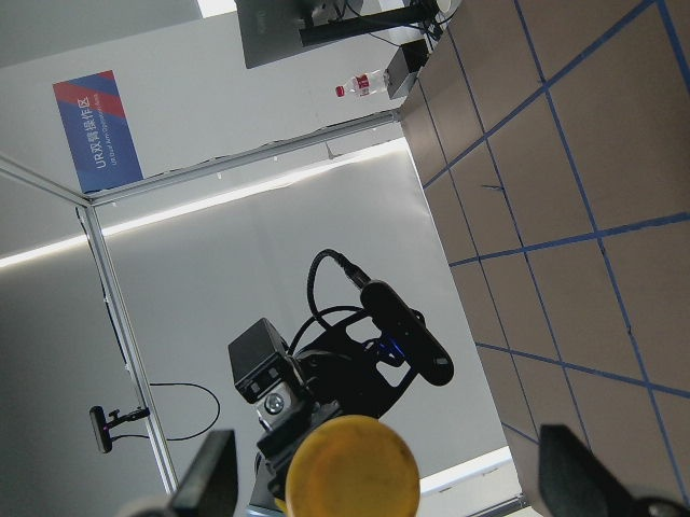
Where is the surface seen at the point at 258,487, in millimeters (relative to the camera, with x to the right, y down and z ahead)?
(-81, 208, 455)

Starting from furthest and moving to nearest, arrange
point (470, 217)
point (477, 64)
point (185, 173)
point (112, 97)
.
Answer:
point (112, 97), point (185, 173), point (470, 217), point (477, 64)

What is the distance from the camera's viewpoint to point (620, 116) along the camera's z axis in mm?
641

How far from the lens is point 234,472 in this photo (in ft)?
0.473

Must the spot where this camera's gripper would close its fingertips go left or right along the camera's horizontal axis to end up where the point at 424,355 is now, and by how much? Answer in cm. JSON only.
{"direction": "right", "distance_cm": 4.4}

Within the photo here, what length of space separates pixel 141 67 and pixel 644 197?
2677mm

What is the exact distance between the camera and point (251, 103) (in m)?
2.701

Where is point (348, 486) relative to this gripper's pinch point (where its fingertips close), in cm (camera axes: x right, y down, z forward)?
(-1.1, 1.9, 0.7)

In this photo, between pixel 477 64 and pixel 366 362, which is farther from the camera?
pixel 477 64

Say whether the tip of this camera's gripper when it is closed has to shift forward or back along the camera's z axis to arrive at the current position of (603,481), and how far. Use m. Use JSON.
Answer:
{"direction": "back", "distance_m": 0.048}

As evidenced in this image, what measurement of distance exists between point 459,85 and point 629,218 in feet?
1.655

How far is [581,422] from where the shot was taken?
98.5cm

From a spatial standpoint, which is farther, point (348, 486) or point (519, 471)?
point (519, 471)

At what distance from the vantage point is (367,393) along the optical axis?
1.087 ft

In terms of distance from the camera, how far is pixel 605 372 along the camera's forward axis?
0.853m

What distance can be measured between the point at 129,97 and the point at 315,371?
2.752 meters

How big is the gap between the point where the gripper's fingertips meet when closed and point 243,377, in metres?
0.119

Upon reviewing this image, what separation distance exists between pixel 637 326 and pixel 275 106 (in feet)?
7.634

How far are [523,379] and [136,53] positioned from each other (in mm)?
2546

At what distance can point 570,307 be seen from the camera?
898 mm

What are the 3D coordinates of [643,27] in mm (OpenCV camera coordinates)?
(336, -263, 566)

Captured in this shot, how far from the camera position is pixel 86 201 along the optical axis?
4.692ft

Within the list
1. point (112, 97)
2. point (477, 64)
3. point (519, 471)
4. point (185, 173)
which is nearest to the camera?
point (477, 64)

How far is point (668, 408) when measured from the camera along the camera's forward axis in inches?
28.31

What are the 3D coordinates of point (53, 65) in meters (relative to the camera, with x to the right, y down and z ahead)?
(-1.553, -1.024, 2.636)

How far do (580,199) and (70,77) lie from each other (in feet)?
9.013

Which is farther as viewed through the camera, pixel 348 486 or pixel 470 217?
pixel 470 217
